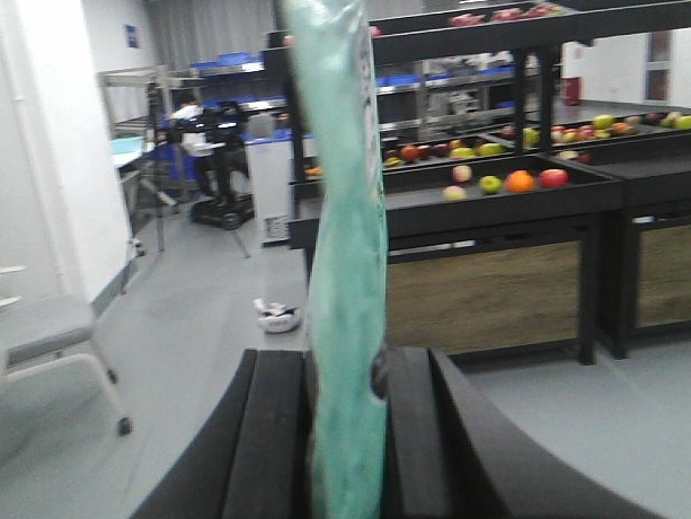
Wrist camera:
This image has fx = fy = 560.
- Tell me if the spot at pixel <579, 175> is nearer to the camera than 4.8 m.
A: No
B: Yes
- B
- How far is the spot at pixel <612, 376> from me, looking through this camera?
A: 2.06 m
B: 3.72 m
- A
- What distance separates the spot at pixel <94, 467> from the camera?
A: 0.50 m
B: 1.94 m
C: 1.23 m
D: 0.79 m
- B
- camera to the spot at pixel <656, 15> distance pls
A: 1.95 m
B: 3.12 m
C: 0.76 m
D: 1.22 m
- A
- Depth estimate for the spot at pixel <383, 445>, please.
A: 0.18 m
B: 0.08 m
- B
